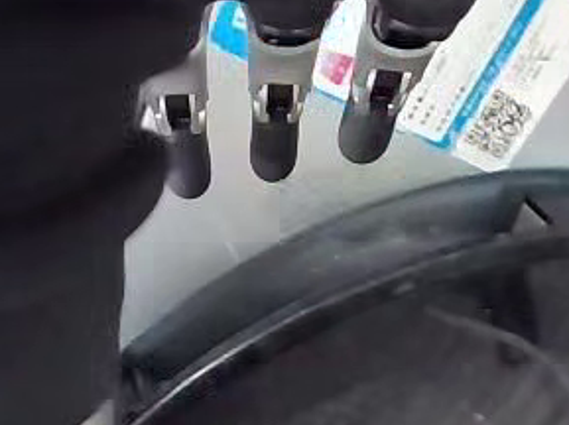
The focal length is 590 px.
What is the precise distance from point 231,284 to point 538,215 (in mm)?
136

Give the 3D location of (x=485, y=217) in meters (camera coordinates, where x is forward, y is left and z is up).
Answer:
(0.264, -0.087, -0.002)

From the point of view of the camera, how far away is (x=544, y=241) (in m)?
0.236

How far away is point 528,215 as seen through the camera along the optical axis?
0.271m

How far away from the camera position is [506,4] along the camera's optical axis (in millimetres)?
237

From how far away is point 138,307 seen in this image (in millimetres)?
250

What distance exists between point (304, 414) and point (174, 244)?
9.7 cm

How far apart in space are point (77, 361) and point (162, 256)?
0.166m

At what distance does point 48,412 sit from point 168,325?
176 mm

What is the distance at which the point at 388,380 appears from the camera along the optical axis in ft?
0.871

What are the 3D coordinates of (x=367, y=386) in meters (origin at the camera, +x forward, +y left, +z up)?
(0.264, -0.036, -0.077)

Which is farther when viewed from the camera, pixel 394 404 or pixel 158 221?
pixel 394 404

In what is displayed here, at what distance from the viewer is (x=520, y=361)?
11.13 inches

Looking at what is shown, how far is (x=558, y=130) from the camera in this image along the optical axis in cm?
27.3

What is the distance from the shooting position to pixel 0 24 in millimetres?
52

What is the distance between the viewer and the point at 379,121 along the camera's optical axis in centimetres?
14.7

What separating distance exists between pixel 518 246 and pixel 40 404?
20.0 cm

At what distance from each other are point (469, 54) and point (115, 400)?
203 mm

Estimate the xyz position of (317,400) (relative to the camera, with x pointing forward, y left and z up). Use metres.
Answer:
(0.261, -0.014, -0.083)
